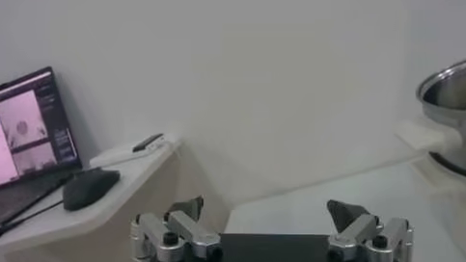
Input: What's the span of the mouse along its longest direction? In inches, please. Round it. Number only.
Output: 4
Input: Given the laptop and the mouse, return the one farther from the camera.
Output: laptop
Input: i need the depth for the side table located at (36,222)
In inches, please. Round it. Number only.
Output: 19
